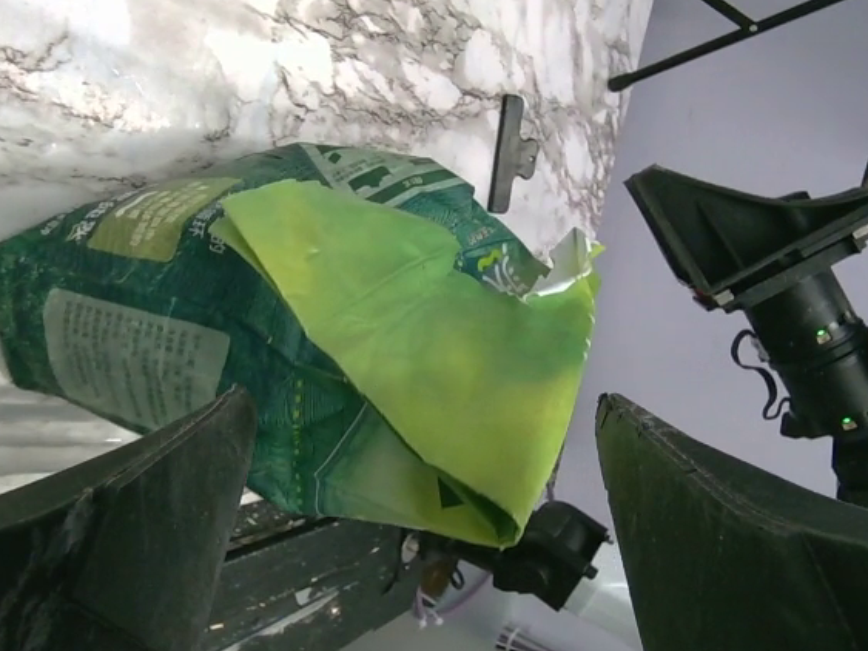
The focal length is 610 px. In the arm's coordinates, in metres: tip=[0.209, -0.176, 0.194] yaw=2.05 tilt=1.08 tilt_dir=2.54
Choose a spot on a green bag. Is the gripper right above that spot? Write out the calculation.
Green bag: pixel (130, 315)
Going straight down, the gripper lands at: (375, 387)
Gap right in the image: about -0.006 m
Gap up in the image: about 0.001 m
Image right, in the arm's axes = (cos(yaw), sin(yaw)) = (cos(2.05), sin(2.05)) = (-0.461, 0.887)
Image up, in the arm's axes = (-sin(yaw), cos(yaw)) = (-0.887, -0.461)
Move = gap right * image right + gap up * image up = -0.006 * (-0.461, 0.887) + 0.001 * (-0.887, -0.461) = (0.002, -0.006) m
Goal = tip + move = (0.209, -0.176) + (0.002, -0.006) = (0.211, -0.182) m
Distance to move = sqrt(0.002^2 + (-0.006)^2) = 0.006 m
Lined up (within 0.02 m)? 0.006 < 0.02, so yes
